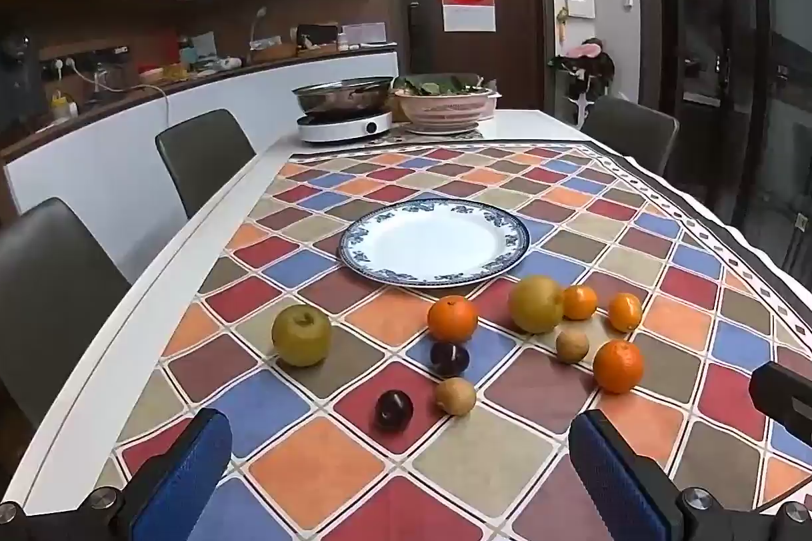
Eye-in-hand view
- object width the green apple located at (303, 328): 4.5 centimetres
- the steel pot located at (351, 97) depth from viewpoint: 88.1 centimetres
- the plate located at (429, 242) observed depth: 47.7 centimetres
